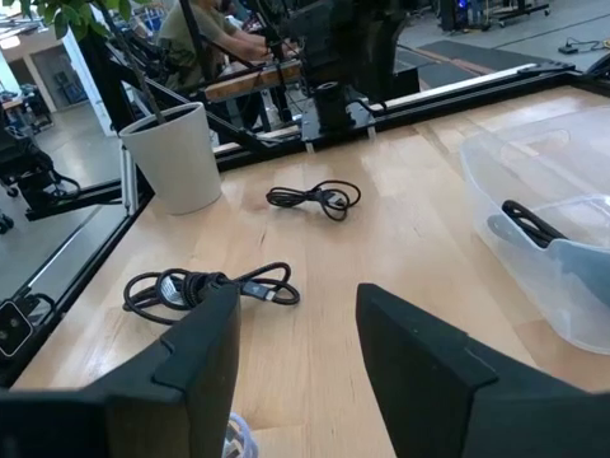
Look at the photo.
> From the camera, how far is the potted plant located at x=172, y=152? No need to be exact. Say it as you would aloud.
Fifty-eight centimetres
> Work out how much farther point x=61, y=196 lies from the camera than point x=568, y=88 does. No need to be exact. Say it as you would aloud.
Fourteen centimetres
> Determine whether point x=107, y=101 or point x=267, y=409 is closer to the camera.
Point x=267, y=409
> Is it more than 100 centimetres from the camera to point x=337, y=88?
No
> Can you tell how far point x=97, y=325 is from the camera? No need to be exact. Say it as you would aloud.
Forty-two centimetres
> What's the 3D distance the potted plant located at x=172, y=152 to point x=530, y=97? No need to be exact. Say it as you would aloud.
Fifty-eight centimetres
